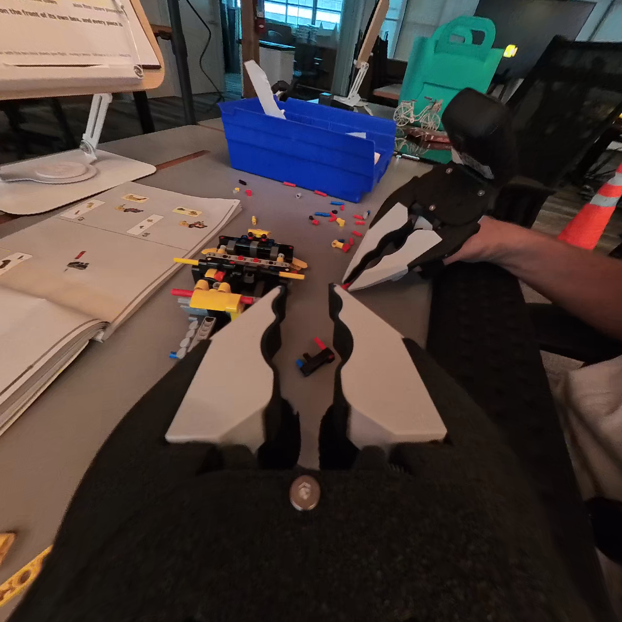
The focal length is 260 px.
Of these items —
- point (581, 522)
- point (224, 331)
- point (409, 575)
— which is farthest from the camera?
point (581, 522)

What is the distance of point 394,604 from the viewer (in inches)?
1.49

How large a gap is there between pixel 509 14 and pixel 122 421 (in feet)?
22.687

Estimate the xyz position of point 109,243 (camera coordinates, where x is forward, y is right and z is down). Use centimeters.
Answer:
(30.2, -23.3, -7.8)

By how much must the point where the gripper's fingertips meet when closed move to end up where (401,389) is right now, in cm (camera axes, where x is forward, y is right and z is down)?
(-7.8, 2.6, 3.7)

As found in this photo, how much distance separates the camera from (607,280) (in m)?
0.291

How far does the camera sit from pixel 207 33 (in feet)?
13.913

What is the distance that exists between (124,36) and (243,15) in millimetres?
4406

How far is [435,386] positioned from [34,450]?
0.230 metres

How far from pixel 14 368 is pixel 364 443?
0.241m

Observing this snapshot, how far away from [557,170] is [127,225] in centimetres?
123.6

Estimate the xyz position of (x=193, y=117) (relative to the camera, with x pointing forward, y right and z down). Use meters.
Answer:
(0.695, -0.314, -0.516)

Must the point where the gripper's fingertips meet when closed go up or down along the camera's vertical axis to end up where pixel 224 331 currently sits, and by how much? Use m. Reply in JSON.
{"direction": "down", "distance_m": 0.022}

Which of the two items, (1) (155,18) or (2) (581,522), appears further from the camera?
(1) (155,18)

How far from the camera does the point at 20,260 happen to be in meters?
0.262

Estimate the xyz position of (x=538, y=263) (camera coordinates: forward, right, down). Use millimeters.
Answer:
(303, 265, -55)

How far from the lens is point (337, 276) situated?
31.8 centimetres

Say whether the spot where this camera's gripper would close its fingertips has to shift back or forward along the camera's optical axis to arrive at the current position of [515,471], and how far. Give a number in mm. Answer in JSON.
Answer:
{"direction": "back", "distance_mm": 95}

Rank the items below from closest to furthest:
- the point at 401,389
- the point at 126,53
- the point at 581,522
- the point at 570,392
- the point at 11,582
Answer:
1. the point at 401,389
2. the point at 11,582
3. the point at 581,522
4. the point at 570,392
5. the point at 126,53

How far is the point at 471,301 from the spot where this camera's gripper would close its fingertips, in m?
0.217

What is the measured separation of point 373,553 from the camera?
42 mm

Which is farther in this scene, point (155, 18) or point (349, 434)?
point (155, 18)

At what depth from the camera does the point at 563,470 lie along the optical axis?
169 mm

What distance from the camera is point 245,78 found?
11.991ft

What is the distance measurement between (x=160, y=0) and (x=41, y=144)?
336.7 centimetres

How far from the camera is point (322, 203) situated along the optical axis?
1.497 feet

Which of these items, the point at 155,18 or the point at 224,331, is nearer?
the point at 224,331
